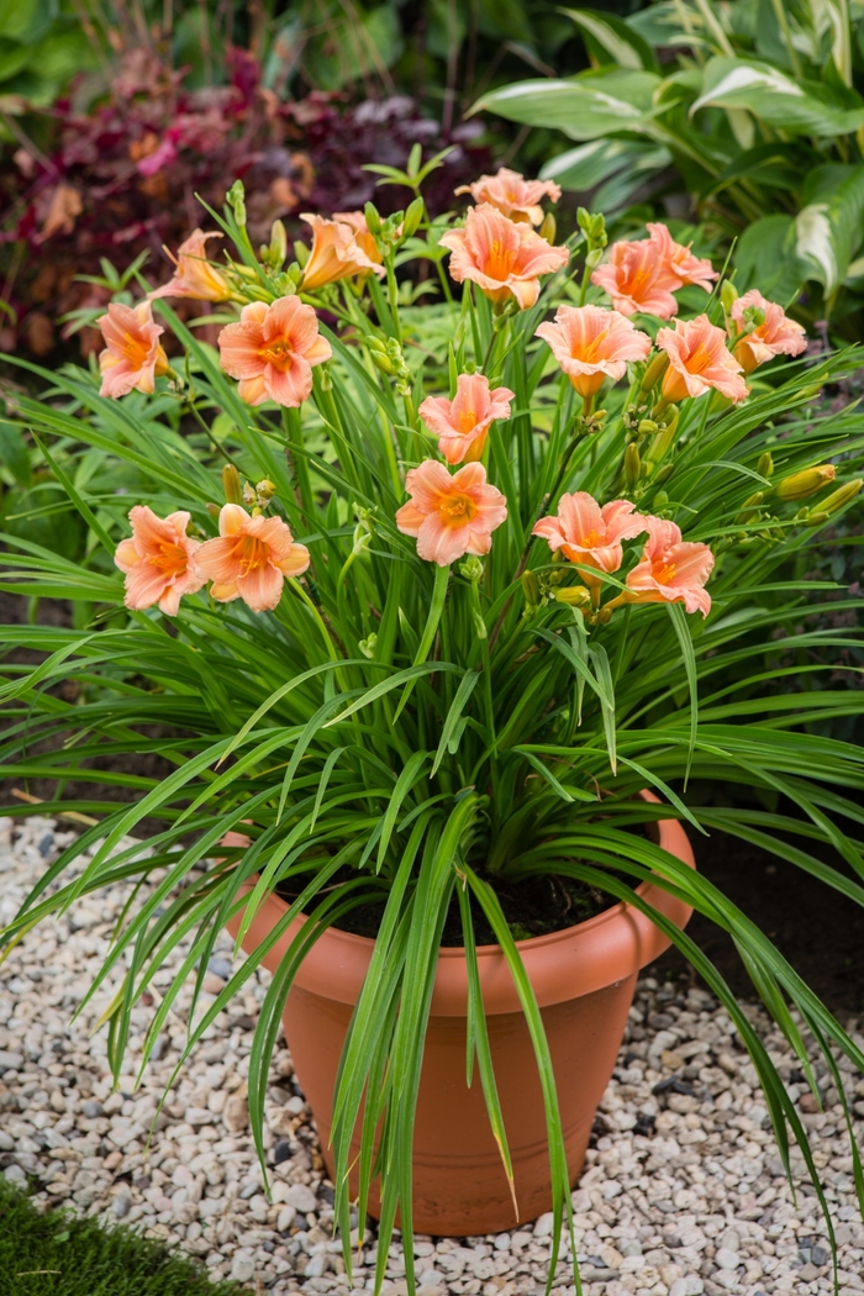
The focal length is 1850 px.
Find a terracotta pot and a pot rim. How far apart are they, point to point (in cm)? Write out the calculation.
Terracotta pot: pixel (454, 1109), depth ≈ 143.0 cm
Pot rim: pixel (540, 954), depth ≈ 136.8 cm
Offset across the image ≈ 14.3 cm
Depth offset = 143.0 - 136.8 = 6.2 cm
Distance = √(offset across the image² + depth offset²) = √(14.3² + 6.2²) = 15.6 cm
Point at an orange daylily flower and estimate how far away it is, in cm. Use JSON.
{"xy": [501, 256], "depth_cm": 131.3}
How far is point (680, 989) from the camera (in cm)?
181.7
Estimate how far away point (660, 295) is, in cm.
137.6
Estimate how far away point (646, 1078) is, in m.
1.710
